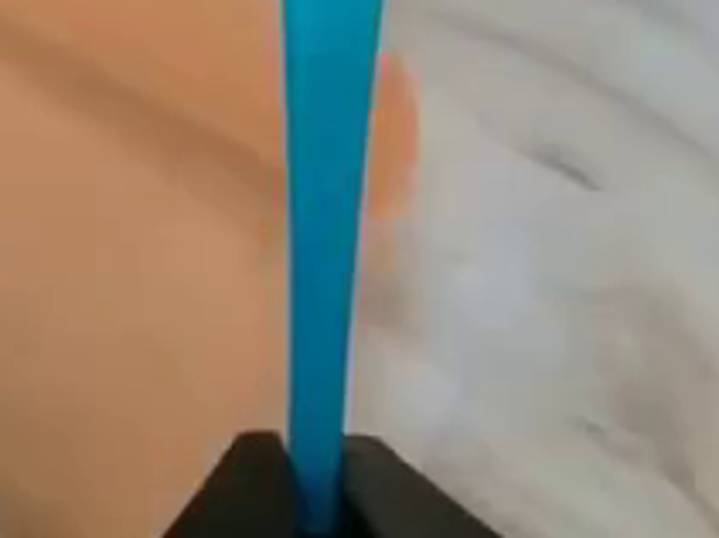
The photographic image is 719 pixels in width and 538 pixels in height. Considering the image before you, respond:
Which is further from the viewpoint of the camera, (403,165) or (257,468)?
(403,165)

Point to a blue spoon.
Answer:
(315, 49)

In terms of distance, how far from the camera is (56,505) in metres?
0.207

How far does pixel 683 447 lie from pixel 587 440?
0.053 feet

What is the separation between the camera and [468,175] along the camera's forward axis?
21.8 cm

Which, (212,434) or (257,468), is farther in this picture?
(212,434)

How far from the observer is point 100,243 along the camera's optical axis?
218 millimetres

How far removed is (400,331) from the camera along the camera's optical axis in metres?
0.213

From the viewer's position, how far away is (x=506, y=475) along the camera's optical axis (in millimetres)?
206

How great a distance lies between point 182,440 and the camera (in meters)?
0.210

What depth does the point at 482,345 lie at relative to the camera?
0.211 m

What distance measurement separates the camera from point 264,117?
0.221 meters

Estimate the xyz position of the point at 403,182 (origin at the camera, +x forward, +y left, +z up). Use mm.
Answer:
(218, -8, 17)

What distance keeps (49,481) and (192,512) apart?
0.134m

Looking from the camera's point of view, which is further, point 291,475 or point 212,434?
point 212,434

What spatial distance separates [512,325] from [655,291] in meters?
0.026

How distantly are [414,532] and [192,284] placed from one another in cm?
13.9

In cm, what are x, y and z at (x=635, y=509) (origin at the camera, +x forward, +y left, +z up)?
(20.4, -4.8, -4.3)
